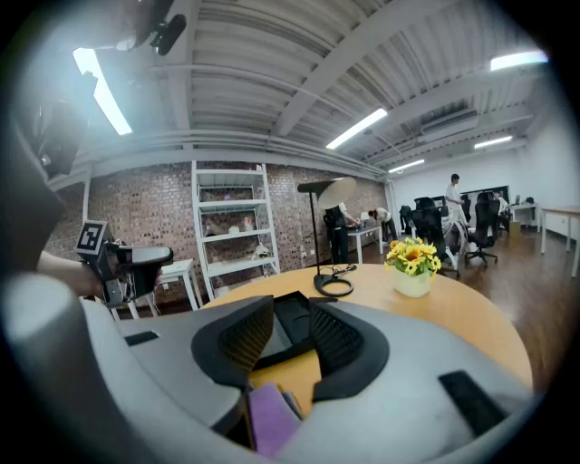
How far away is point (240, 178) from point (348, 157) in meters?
2.797

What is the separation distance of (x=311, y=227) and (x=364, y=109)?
2.601 m

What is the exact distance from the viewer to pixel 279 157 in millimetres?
2695

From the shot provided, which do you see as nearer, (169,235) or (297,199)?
(169,235)

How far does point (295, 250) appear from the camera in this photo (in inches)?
110.75

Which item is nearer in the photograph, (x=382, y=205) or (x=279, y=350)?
(x=279, y=350)

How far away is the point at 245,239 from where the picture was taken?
232.1cm

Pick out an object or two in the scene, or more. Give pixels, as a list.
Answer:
- cloth (267, 416)

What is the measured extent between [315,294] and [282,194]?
247.2cm

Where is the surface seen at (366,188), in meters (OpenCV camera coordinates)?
(2.607, -1.408, 4.284)

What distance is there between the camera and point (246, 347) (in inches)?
2.74

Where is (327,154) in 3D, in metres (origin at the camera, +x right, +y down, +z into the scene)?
(0.867, -1.772, 2.974)

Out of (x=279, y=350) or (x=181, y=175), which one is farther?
(x=181, y=175)

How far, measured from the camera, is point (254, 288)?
636 mm

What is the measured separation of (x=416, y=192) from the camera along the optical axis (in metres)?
3.410

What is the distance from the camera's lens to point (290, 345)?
26.5 centimetres

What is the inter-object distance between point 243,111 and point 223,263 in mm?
2415

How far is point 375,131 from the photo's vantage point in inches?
87.95
